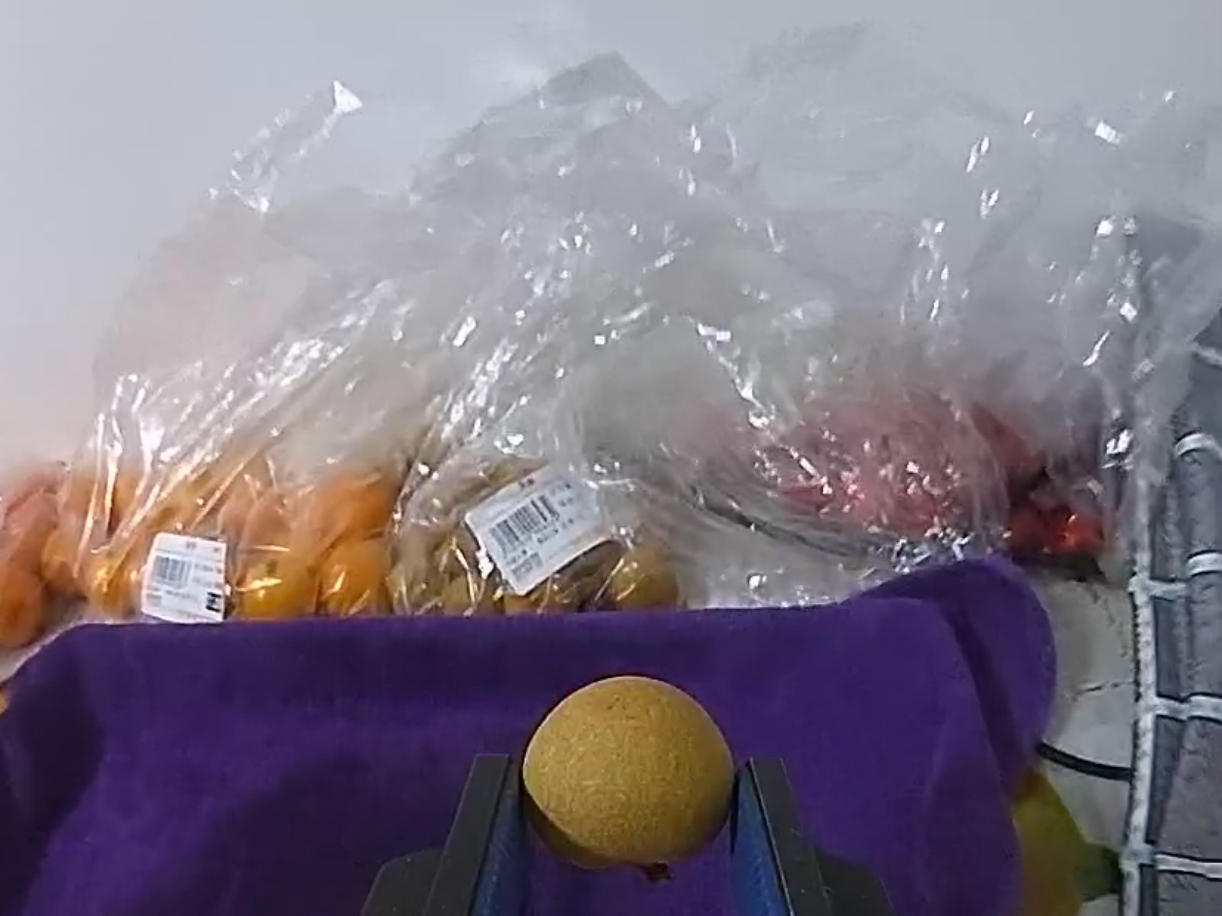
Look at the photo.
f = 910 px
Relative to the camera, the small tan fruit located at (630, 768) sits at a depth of 11.1 centimetres.
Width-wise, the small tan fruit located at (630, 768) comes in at 2.7 centimetres.
